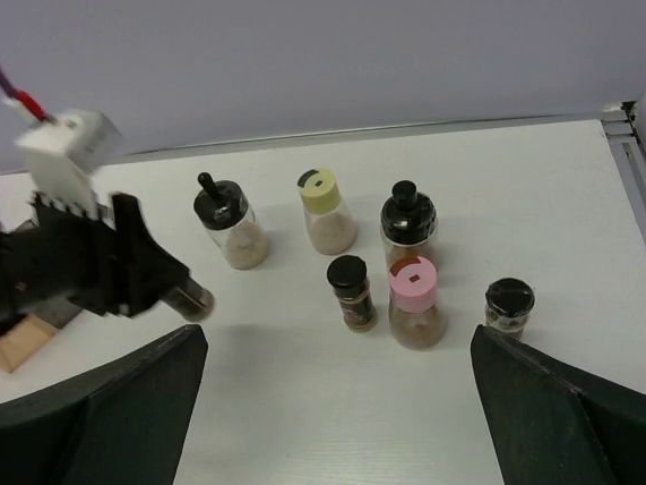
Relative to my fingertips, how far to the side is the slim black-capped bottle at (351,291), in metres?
0.014 metres right
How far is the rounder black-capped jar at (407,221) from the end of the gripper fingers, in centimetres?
32.7 centimetres
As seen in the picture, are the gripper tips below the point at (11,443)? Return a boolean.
false
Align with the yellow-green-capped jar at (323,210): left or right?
left
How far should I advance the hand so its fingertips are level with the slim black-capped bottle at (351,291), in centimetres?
19.4 centimetres
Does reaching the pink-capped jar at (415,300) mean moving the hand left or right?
right
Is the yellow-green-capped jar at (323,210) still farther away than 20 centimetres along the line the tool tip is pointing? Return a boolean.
true
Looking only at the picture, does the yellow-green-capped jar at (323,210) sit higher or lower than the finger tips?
higher
